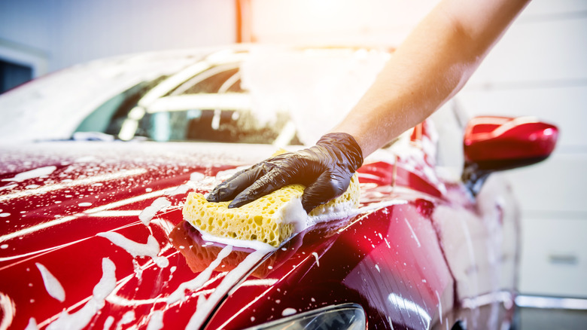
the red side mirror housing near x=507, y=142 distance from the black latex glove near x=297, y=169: 574 mm
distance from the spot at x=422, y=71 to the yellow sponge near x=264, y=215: 471 mm
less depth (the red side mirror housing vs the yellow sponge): the yellow sponge
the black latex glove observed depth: 684 mm
